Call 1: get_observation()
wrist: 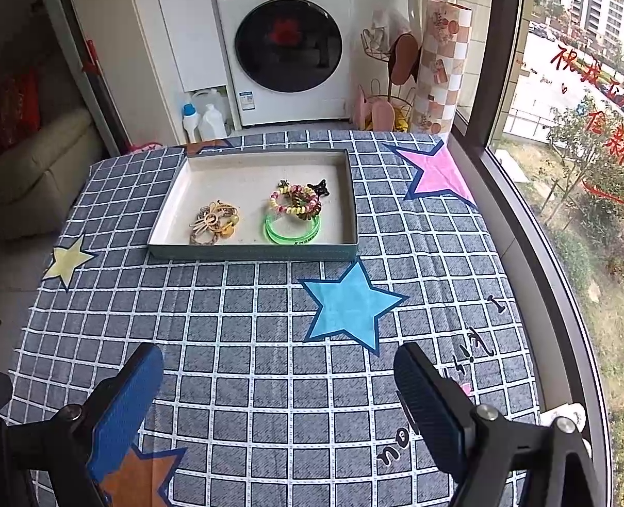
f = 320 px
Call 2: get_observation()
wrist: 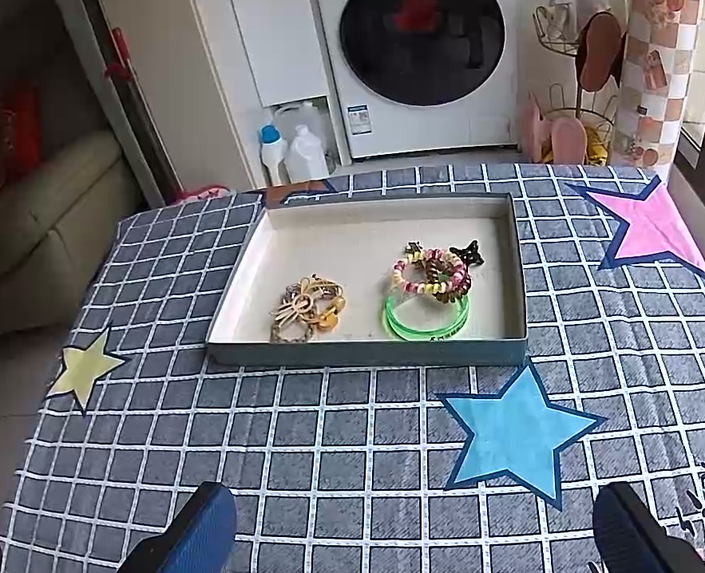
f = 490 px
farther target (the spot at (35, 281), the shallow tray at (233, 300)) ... The spot at (35, 281)
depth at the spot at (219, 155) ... 138.3 centimeters
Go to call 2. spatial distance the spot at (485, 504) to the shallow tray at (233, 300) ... 32.0 centimeters
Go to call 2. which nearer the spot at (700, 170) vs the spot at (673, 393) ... The spot at (673, 393)
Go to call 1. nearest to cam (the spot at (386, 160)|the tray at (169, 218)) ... The tray at (169, 218)
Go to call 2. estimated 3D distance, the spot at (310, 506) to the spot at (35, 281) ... 122.5 centimeters
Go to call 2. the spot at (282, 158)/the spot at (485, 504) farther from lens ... The spot at (282, 158)
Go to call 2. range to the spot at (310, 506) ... 34.9 centimeters
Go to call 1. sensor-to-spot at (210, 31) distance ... 115.5 centimeters
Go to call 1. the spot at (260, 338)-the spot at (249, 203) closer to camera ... The spot at (260, 338)
